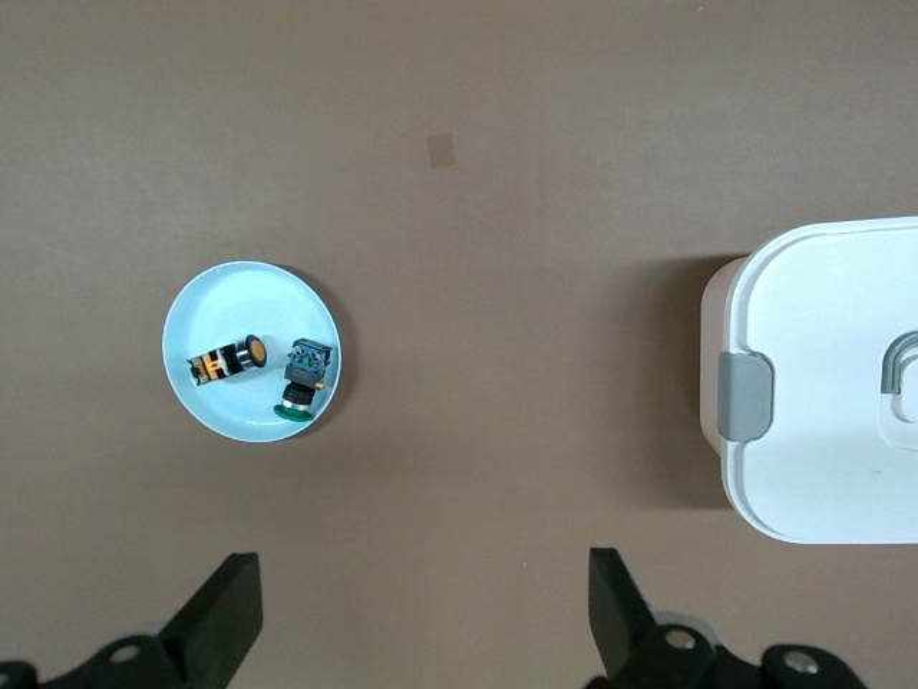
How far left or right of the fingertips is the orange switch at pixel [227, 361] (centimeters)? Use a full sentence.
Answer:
The side-to-side move that centers the gripper on the orange switch at pixel [227, 361] is 21.9 centimetres to the left.
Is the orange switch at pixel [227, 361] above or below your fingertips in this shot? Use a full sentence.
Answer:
In the shot, the orange switch at pixel [227, 361] is above the fingertips.
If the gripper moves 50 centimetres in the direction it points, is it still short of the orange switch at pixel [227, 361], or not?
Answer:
no
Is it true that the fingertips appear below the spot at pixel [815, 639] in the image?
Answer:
No.
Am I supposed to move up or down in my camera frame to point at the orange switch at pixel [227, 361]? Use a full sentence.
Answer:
Per the wrist feed, pointing the jaws at the orange switch at pixel [227, 361] needs a move up.
